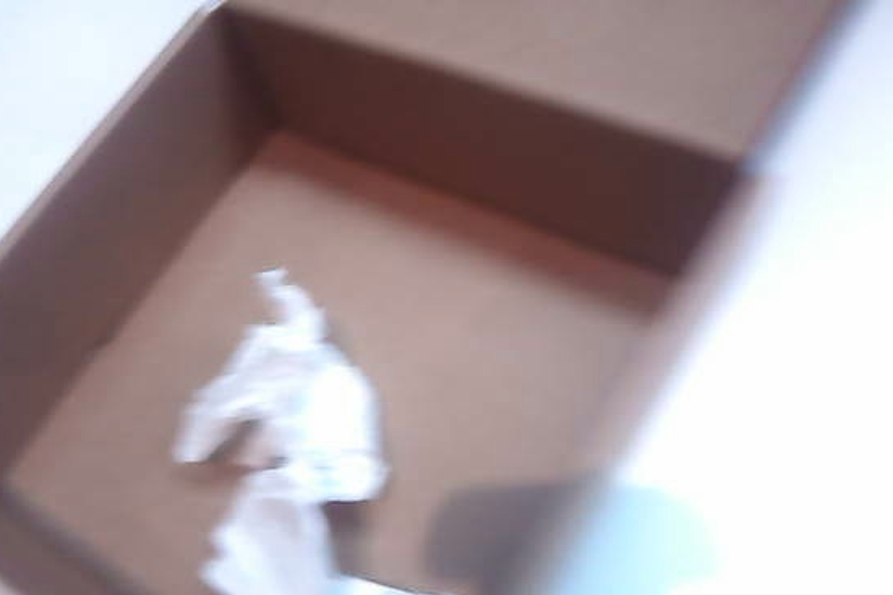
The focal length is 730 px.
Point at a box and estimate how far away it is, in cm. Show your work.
Pixel: (491, 182)
Endpoints: (87, 140), (624, 434)
Size in pixels = √((624 − 87)² + (434 − 140)²) = 612 px
Real size ≈ 20.1 cm
Depth = focal length × real size ÷ size in pixels = 730 × 20.1 ÷ 612 = 24.0 cm
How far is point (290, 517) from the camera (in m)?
0.21
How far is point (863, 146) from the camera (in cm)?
24.5
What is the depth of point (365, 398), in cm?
24.1
